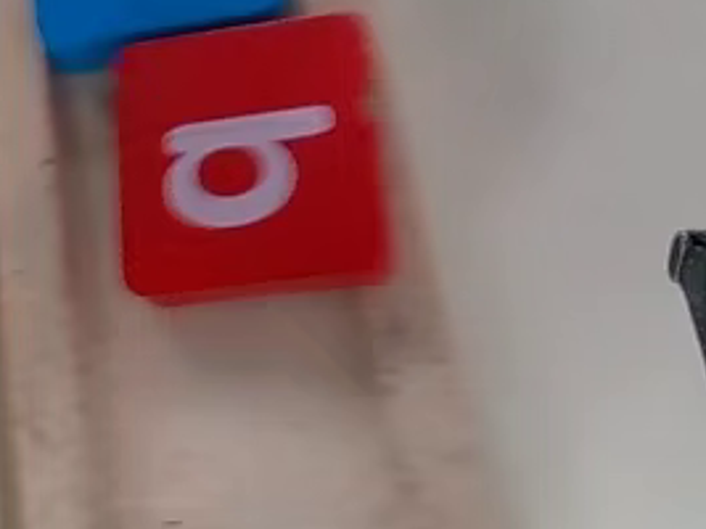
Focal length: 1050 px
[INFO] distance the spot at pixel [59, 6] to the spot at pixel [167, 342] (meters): 0.044
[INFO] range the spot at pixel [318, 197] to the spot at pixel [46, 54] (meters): 0.041
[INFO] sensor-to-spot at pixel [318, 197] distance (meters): 0.115
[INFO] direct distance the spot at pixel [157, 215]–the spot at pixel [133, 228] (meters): 0.003
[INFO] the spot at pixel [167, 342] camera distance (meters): 0.124
